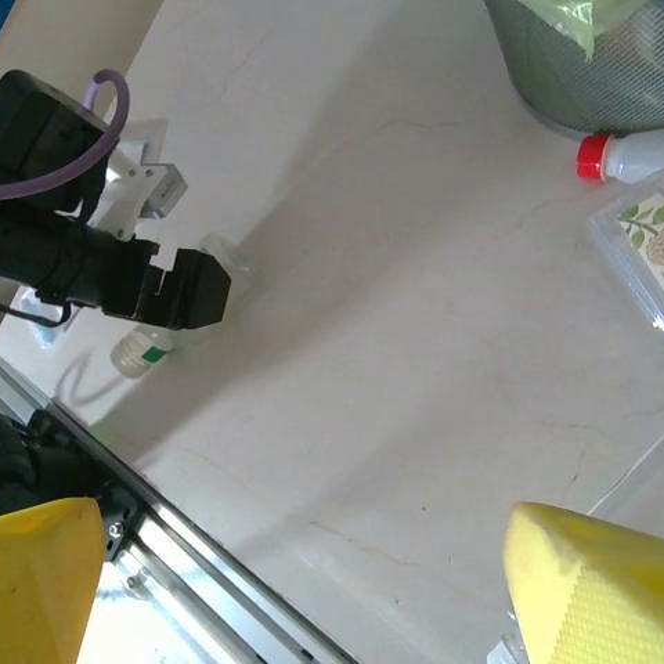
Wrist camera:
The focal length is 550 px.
Is the red-capped bottle located at [648, 154] left or right of the robot hand?
right
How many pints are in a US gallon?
Eight pints.
Given the gripper's current pointing direction, how far ahead of the fingertips is the red-capped bottle located at [648, 154]? In m, please. Number only.
0.300
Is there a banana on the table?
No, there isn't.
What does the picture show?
A pale tabletop with a black robot arm, a metal rail, a mesh bin and a few bottles, seen between two yellow gripper fingers.
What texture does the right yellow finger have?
It has a fine, bumpy grid-like texture on one face.
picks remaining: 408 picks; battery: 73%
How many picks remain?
There are 408 picks remaining.
